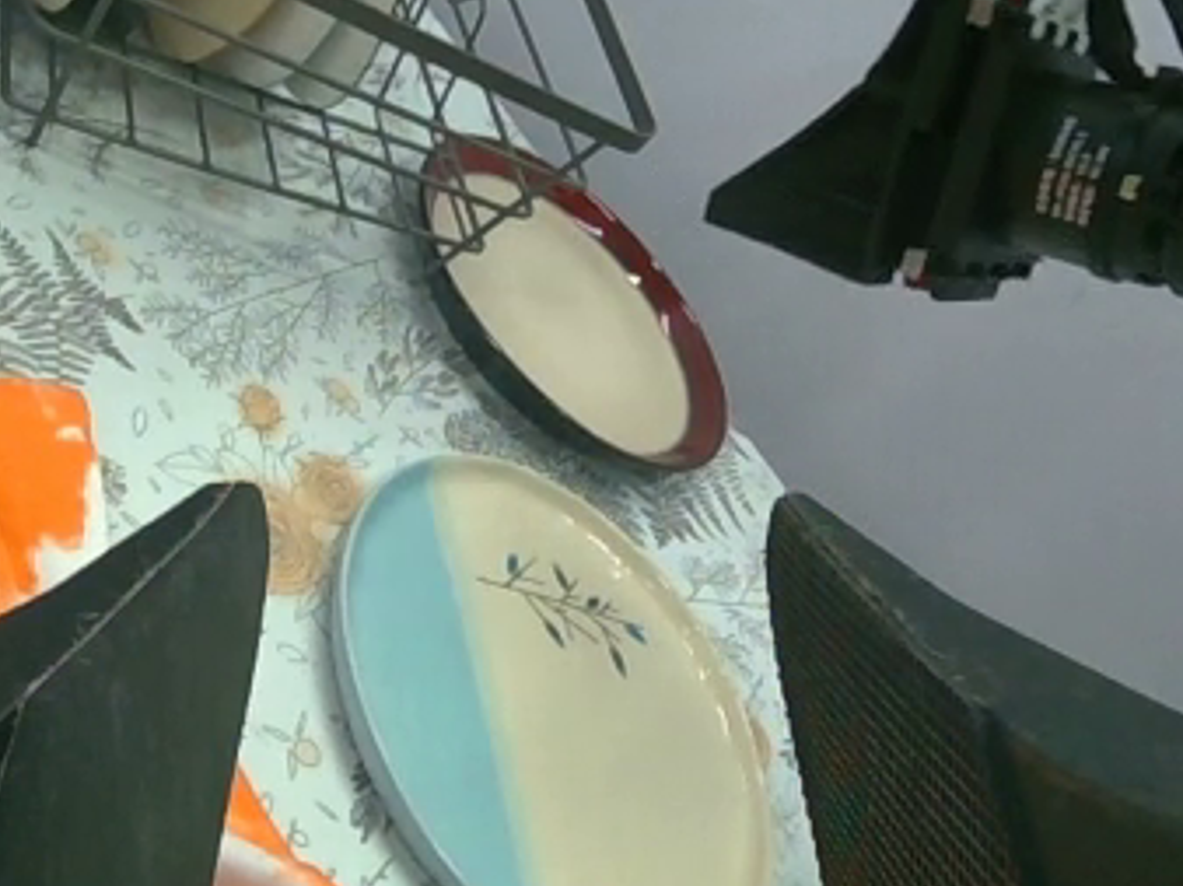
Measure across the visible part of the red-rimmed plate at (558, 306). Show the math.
Physical span: about 19.8 cm
Edges: (425, 172), (710, 456)
Span in the image = sqrt((710 - 425)^2 + (456 - 172)^2) = 402 px
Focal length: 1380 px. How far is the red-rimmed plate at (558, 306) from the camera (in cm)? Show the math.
Depth = focal length * physical span / span in the image = 1380 * 19.8 / 402 = 68.0 cm
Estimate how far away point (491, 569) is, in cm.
51.9
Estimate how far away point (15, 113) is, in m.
0.500
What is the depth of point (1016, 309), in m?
0.727
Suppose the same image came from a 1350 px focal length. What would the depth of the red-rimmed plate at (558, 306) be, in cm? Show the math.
Depth = focal length * physical span / span in the image = 1350 * 19.8 / 402 = 66.5 cm
